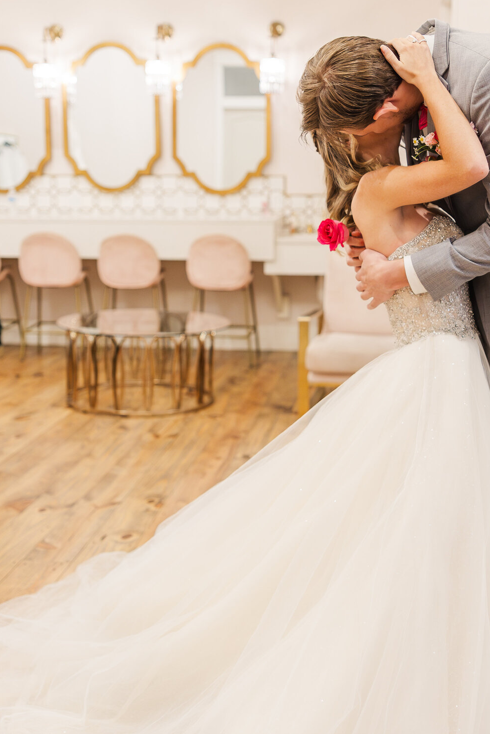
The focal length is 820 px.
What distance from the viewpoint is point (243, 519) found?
1754mm

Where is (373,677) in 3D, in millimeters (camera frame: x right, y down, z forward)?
(216, 516, 1396)

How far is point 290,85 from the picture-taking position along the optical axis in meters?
5.96

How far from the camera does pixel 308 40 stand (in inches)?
230

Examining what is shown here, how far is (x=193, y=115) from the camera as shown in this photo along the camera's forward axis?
6109 mm

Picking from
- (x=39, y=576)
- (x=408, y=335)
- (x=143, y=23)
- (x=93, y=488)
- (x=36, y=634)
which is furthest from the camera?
(x=143, y=23)

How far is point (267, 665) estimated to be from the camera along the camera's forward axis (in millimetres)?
1487

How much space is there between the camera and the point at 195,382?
5.01 m

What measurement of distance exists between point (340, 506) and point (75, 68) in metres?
5.46

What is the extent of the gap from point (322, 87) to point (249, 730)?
1.13m

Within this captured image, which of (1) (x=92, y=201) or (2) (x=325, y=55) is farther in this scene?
(1) (x=92, y=201)

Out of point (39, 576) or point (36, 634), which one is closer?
point (36, 634)

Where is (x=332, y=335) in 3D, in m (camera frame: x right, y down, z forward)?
(0.43, -0.16, 3.98)

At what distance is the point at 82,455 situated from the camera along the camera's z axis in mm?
3734

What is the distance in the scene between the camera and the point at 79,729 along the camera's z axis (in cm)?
165

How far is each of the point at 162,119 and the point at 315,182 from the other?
1269 mm

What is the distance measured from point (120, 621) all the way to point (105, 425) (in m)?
2.42

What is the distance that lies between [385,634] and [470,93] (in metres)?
0.98

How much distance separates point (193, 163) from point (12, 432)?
2.88m

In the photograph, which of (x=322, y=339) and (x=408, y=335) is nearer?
(x=408, y=335)

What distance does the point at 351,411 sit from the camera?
1660mm

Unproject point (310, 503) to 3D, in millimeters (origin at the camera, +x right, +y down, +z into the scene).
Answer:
(129, 265, 1618)

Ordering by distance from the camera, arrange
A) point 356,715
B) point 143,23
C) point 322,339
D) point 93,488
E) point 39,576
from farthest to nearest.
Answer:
point 143,23 > point 322,339 > point 93,488 > point 39,576 > point 356,715
